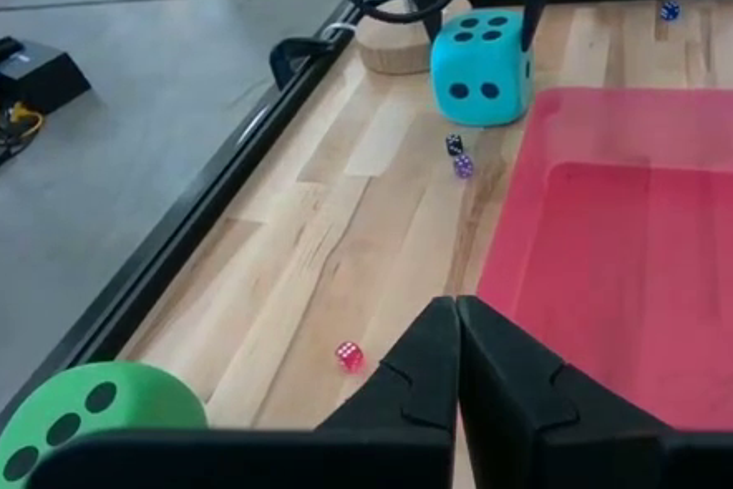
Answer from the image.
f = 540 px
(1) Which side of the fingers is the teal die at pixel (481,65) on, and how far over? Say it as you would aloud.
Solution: Two inches right.
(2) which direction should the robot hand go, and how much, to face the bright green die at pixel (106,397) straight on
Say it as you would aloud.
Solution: Seven inches left, then five inches down.
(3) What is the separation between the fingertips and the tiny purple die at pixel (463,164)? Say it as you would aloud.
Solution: Fourteen inches.
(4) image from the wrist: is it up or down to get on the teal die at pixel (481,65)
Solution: Up.
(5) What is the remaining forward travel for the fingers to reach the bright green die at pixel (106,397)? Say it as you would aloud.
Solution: Five inches.
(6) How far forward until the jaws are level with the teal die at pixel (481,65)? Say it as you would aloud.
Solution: Fifteen inches.
